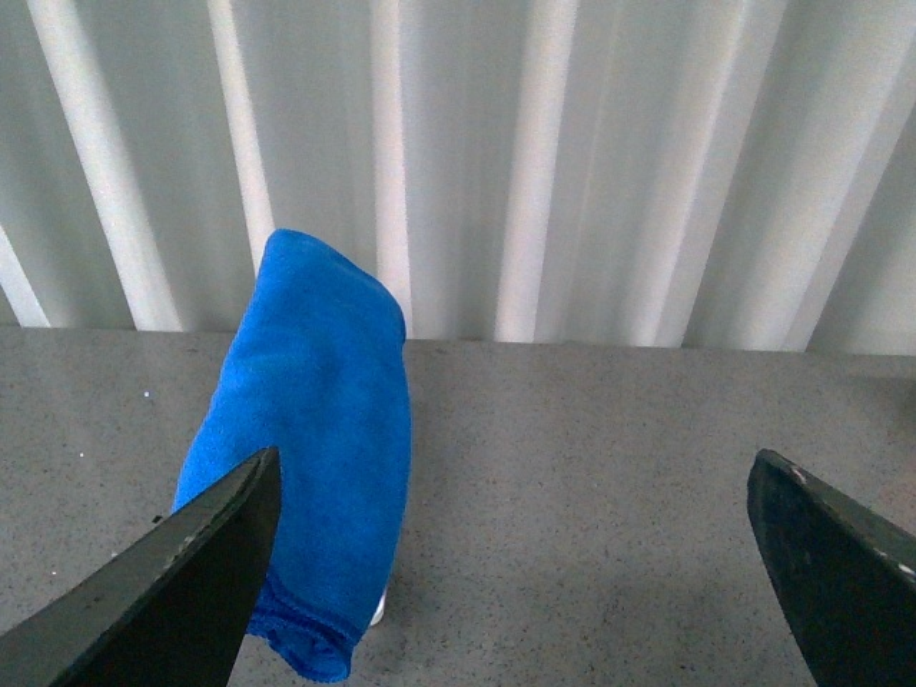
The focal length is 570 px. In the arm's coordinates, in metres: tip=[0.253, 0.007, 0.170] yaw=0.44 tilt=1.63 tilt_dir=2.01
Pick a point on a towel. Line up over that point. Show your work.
Towel: at (308, 431)
Where the gripper would land: below the image
Offset right in the image ≈ -0.087 m
Offset up in the image ≈ 0.179 m
Image right, in the arm's axes = (cos(yaw), sin(yaw)) = (cos(0.44), sin(0.44)) = (0.905, 0.426)
Image up, in the arm's axes = (-sin(yaw), cos(yaw)) = (-0.426, 0.905)
Move = offset right · image right + offset up · image up = -0.087 · (0.905, 0.426) + 0.179 · (-0.426, 0.905) = (-0.155, 0.125) m
New position = tip + move = (0.253, 0.007) + (-0.155, 0.125) = (0.098, 0.132) m
Distance to move = √((-0.155)² + 0.125²) = 0.199 m
Lined up already (within 0.02 m)? 0.199 ≥ 0.02, so no
